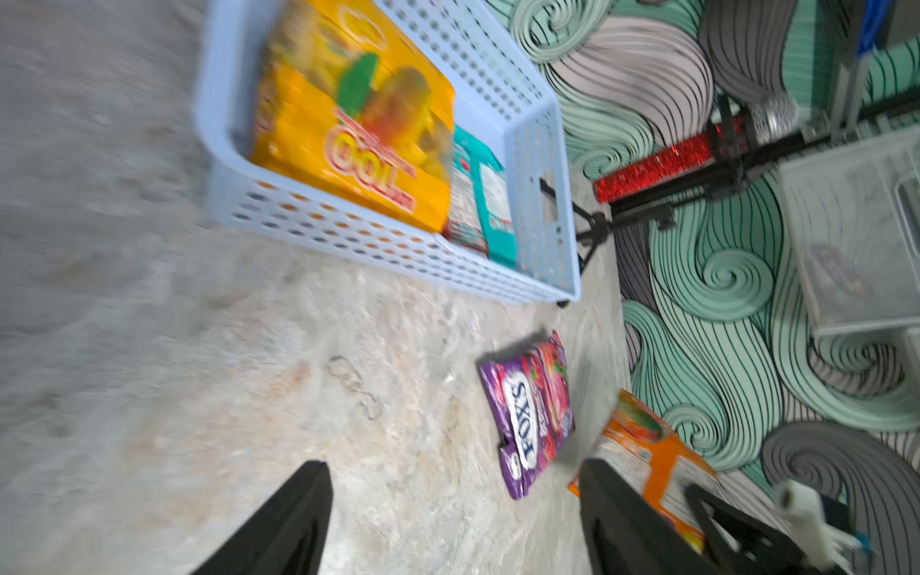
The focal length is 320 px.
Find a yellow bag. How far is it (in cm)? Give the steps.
Pixel: (356, 98)
Edges: (264, 63), (451, 136)
Apparent size = √((451 − 264)² + (136 − 63)²) = 201 px
Real size ≈ 14.1 cm
Distance = focal length × real size / apparent size = 320 × 14.1 / 201 = 22.4 cm
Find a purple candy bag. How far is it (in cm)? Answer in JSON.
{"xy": [525, 384], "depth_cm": 35.1}
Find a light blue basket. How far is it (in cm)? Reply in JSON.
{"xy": [506, 104], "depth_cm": 41.0}
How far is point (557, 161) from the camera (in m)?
0.396
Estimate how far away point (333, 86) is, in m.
0.198
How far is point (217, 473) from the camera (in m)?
0.172
